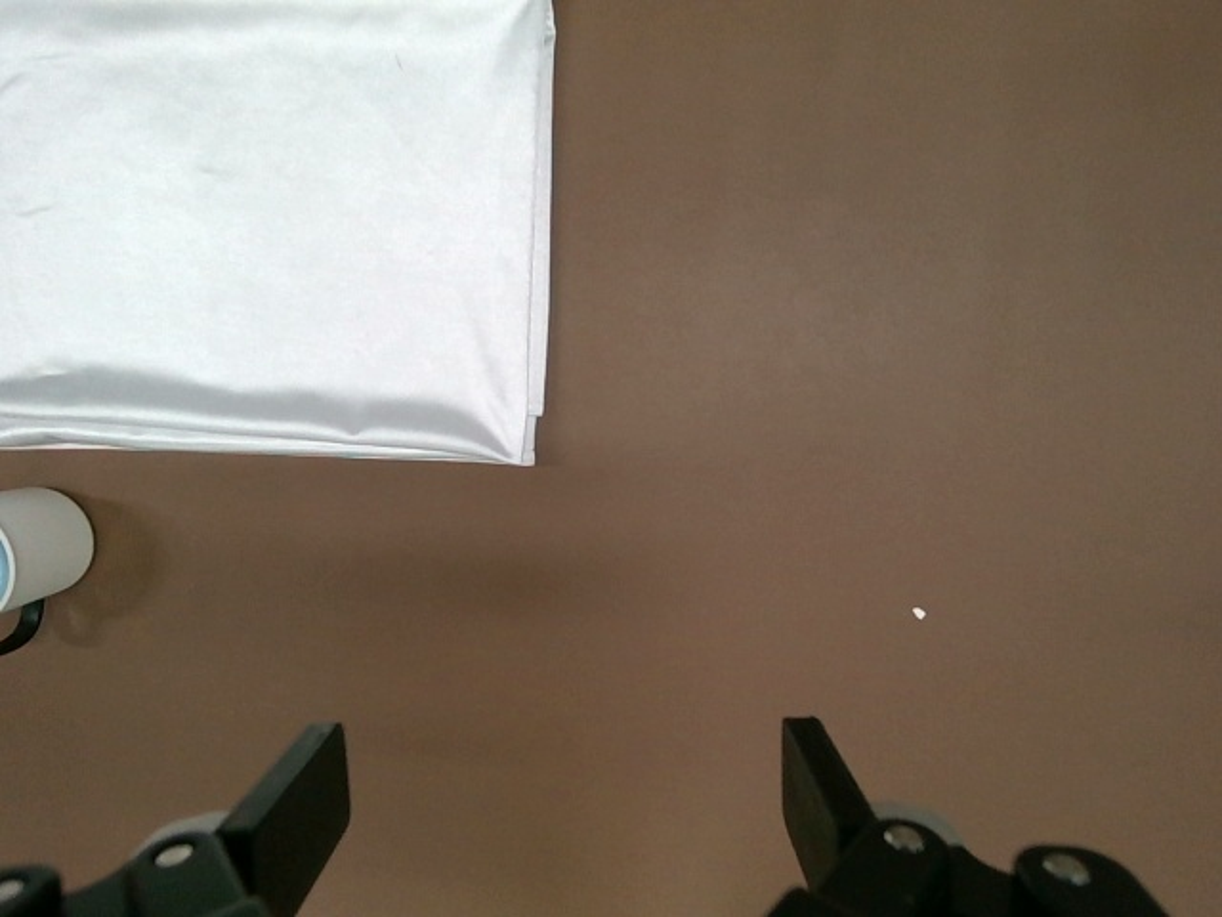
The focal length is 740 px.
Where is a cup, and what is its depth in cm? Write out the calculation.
Pixel: (44, 526)
Endpoints: (46, 490), (46, 595)
Size in pixels = 595 - 490 = 105 px
Actual size ≈ 8.2 cm
Distance = focal length * actual size / size in pixels = 740 * 8.2 / 105 = 57.8 cm
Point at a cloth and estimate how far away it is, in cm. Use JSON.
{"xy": [273, 205], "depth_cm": 55.8}
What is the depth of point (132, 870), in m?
0.10
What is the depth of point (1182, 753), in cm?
57.5
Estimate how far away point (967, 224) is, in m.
0.54
